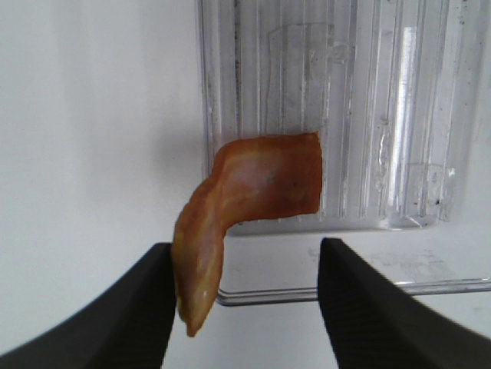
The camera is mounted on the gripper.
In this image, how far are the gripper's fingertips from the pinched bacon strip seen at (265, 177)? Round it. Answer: 3 in
